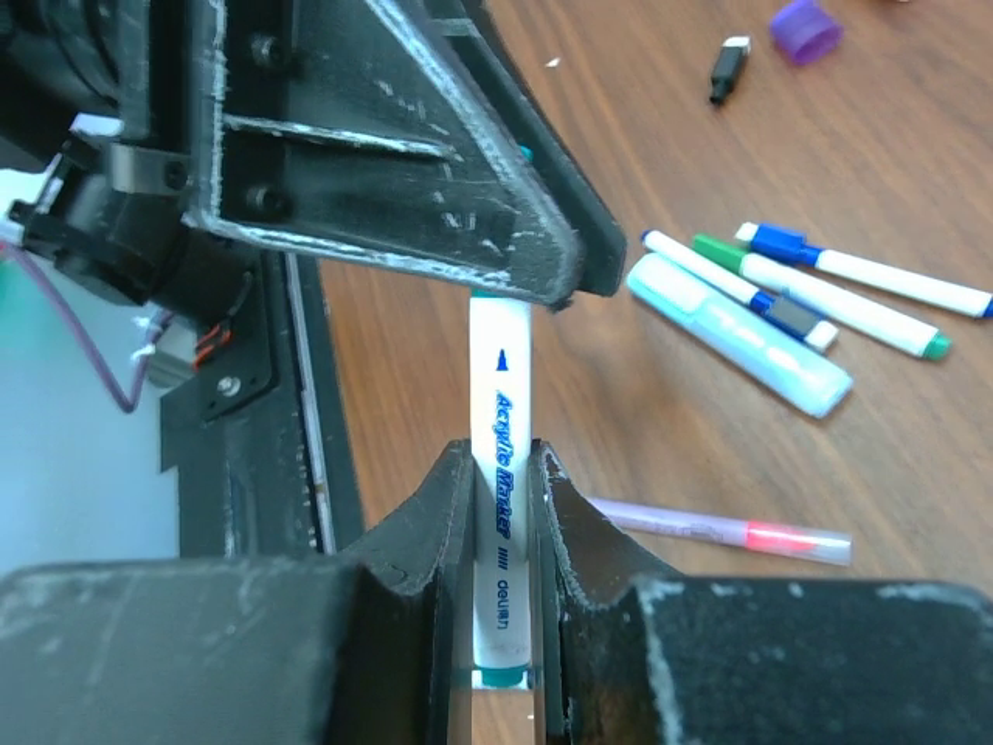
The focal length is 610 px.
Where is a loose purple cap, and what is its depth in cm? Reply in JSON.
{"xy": [804, 28], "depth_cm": 32.0}
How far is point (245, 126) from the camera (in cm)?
12.5
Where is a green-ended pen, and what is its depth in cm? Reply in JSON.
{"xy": [823, 309], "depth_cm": 27.7}
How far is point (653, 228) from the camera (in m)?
0.338
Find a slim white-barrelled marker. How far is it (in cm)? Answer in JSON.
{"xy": [500, 407], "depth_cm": 13.0}
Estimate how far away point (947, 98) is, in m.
0.290
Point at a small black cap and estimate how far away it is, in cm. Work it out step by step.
Location: (726, 65)
Edge pixels: (711, 103), (741, 36)
Apparent size = √((741 − 711)² + (103 − 36)²) = 73 px
True size ≈ 4.2 cm
Distance = focal length × true size / apparent size = 610 × 4.2 / 73 = 35.1 cm
